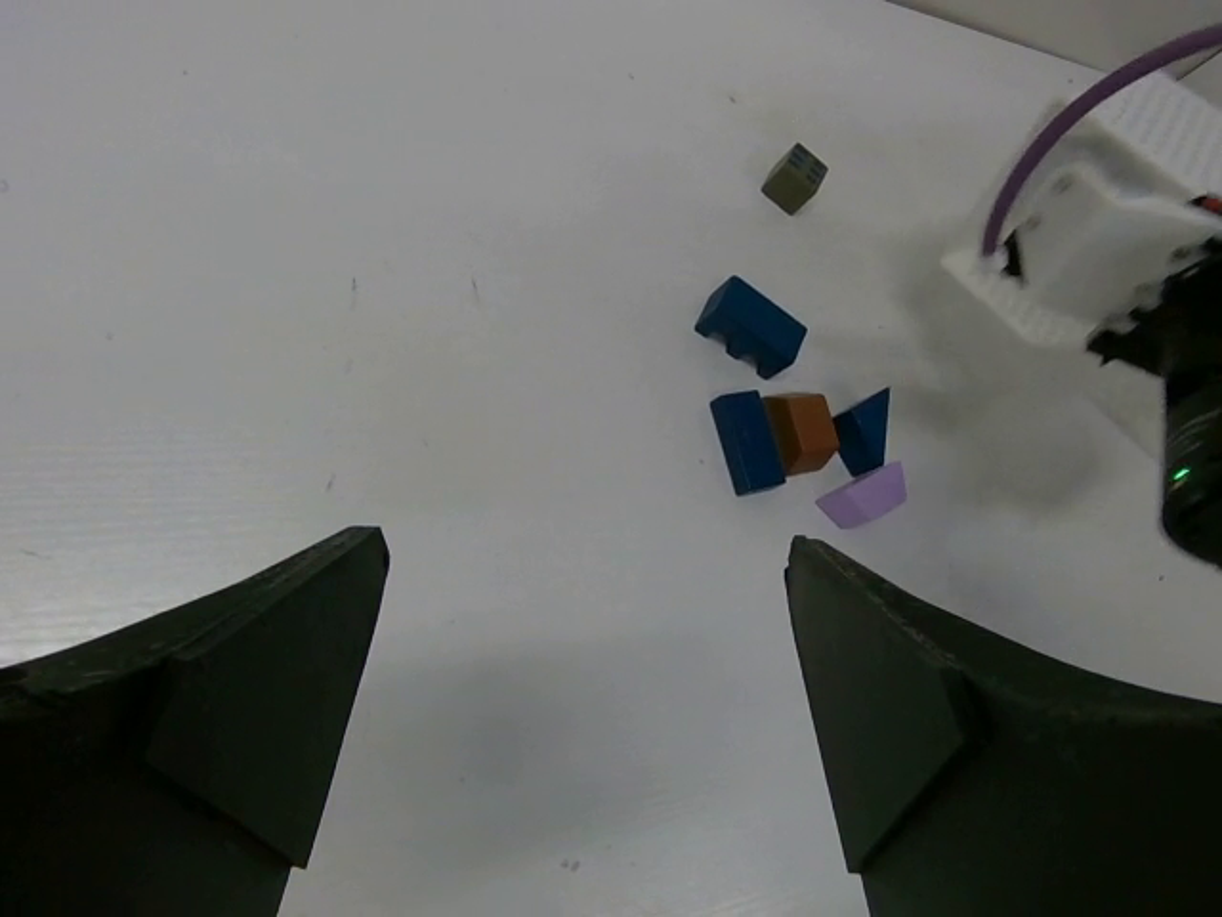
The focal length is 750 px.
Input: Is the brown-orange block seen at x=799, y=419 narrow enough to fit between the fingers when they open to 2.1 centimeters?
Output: no
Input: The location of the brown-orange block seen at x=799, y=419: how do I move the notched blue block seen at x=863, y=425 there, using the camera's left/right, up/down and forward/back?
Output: 4.4 centimeters left; 0.3 centimeters up; 1.4 centimeters back
